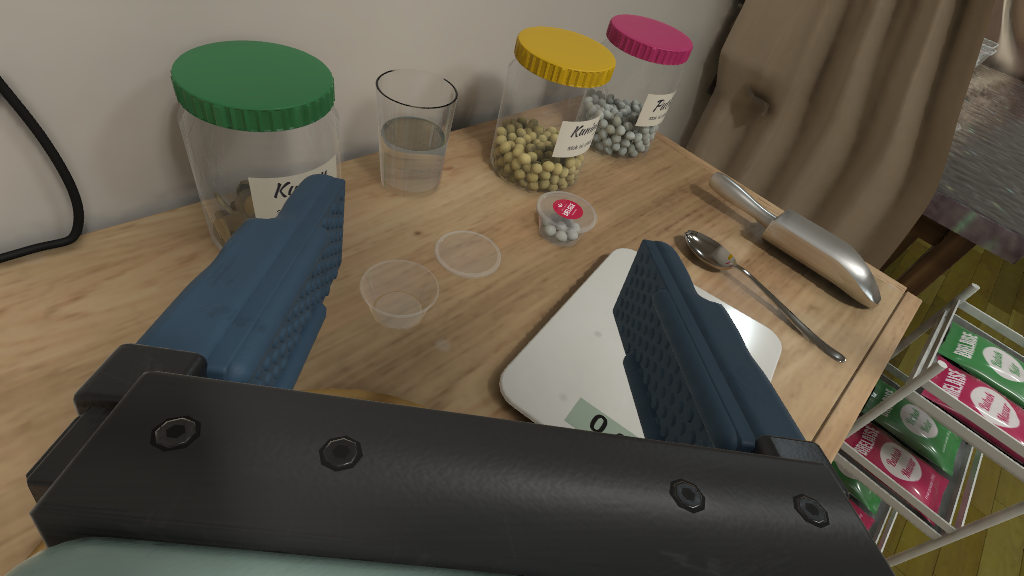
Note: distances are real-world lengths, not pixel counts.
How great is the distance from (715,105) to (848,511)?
1.129 meters

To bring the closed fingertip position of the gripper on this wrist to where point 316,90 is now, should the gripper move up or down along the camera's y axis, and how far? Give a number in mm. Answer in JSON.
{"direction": "up", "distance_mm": 121}

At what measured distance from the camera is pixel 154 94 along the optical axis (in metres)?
0.380

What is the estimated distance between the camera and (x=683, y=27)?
0.869 m

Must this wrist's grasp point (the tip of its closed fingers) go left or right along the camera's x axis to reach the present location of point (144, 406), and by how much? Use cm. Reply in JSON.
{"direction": "left", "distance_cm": 3.5}

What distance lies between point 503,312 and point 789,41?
0.805 m

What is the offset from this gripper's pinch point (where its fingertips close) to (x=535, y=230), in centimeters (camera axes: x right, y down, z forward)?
(3.0, -4.6, 35.6)

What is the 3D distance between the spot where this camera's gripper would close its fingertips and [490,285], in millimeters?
291

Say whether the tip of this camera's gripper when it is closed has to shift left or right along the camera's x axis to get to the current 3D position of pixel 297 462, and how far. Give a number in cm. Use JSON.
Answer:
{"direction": "left", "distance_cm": 1.8}

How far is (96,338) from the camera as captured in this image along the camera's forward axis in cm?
33.5

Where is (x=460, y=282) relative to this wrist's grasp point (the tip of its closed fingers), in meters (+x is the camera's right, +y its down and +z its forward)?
(-0.038, 0.006, 0.286)

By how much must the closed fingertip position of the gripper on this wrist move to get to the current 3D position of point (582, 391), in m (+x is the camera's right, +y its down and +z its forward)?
(0.057, 0.085, 0.212)

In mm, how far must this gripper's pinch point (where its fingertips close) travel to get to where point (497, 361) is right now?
246

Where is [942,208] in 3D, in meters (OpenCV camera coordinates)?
(0.767, -0.142, 0.907)

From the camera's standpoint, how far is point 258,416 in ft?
0.198

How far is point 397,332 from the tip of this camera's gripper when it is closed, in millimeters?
254

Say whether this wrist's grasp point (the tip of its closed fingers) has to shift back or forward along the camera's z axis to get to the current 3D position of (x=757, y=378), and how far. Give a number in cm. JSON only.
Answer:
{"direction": "back", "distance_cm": 4.7}

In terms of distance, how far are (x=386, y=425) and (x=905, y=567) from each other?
64.14 inches

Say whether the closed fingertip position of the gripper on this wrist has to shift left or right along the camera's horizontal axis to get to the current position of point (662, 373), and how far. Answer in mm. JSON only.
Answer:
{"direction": "right", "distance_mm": 43}

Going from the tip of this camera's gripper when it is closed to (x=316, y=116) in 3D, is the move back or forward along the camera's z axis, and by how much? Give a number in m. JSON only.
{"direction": "forward", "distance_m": 0.187}
